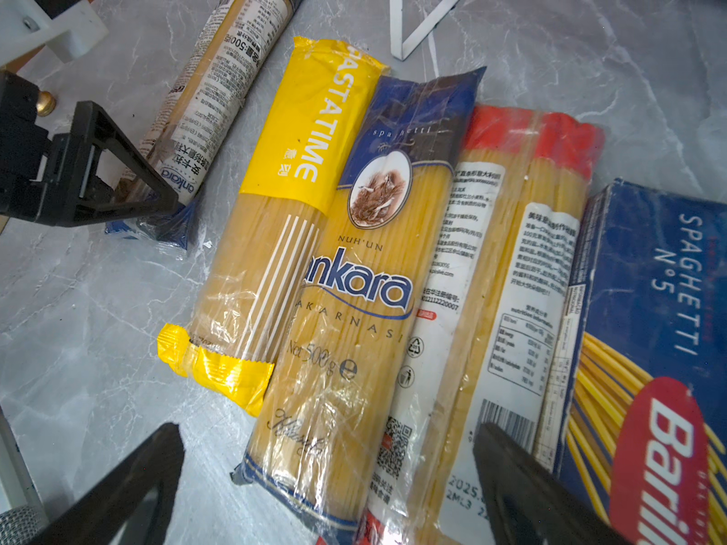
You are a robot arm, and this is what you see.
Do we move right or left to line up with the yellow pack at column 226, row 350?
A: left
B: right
A
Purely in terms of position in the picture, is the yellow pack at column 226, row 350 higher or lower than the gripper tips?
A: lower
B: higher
B
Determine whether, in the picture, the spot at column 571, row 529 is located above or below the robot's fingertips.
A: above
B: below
B
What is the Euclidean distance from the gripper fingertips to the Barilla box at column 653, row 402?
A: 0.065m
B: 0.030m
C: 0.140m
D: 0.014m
C
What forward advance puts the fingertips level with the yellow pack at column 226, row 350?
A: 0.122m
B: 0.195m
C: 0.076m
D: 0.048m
C
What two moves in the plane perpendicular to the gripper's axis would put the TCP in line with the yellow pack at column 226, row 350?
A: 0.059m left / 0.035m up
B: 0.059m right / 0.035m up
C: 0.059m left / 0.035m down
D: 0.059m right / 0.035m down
C
